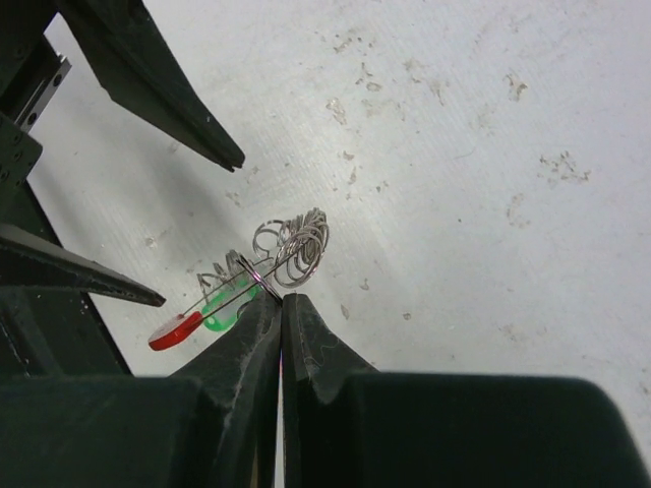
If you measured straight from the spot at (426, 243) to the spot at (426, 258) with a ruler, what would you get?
0.4 inches.
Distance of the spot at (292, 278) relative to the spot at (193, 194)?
3.7 inches.
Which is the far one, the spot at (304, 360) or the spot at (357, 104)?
The spot at (357, 104).
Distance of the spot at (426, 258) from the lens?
12.9 inches.
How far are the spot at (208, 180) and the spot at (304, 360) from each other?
10.2 inches.
